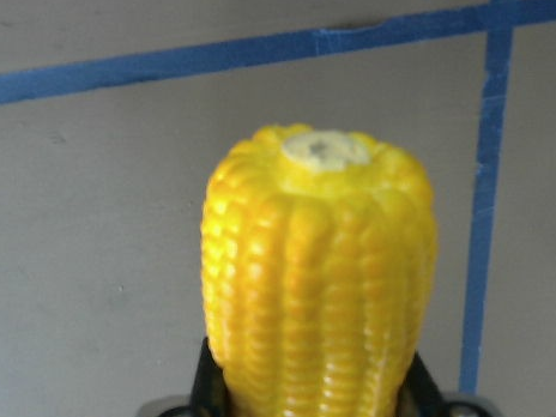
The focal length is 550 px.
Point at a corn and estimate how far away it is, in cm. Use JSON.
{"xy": [320, 227], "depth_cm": 10.1}
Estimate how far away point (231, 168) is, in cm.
11.4
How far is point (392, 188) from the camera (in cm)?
10.8
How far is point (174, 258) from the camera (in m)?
0.218
